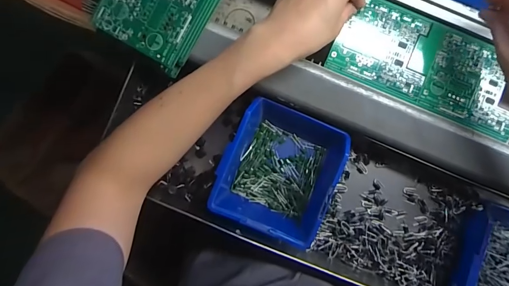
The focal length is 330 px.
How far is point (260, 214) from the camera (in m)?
0.35
